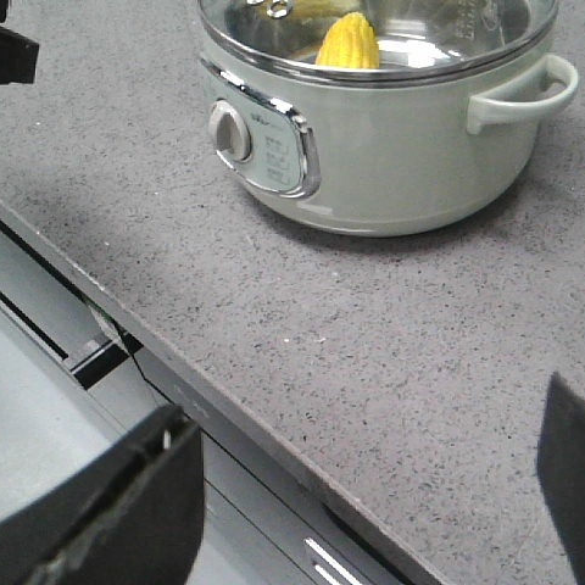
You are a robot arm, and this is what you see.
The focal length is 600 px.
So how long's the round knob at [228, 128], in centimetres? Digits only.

3.8

